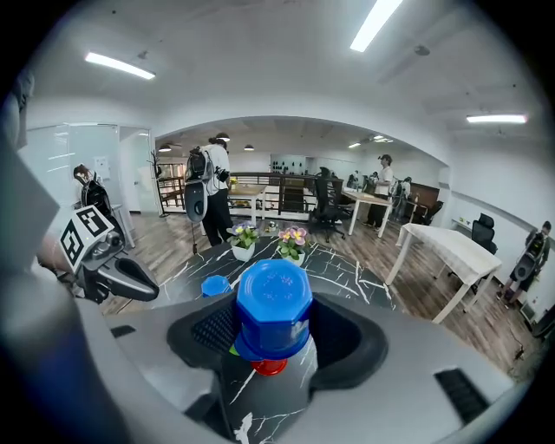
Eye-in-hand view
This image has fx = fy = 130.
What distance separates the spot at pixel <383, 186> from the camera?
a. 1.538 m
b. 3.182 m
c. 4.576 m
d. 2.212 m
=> d
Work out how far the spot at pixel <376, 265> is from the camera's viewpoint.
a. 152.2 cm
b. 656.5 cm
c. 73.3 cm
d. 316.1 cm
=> a
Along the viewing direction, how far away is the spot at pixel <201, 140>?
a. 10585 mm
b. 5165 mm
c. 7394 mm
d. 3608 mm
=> d
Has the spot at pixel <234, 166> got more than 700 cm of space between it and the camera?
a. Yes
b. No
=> b
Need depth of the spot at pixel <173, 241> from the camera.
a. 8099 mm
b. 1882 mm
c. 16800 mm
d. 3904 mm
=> b
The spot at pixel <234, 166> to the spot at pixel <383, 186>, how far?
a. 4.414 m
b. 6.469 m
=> a
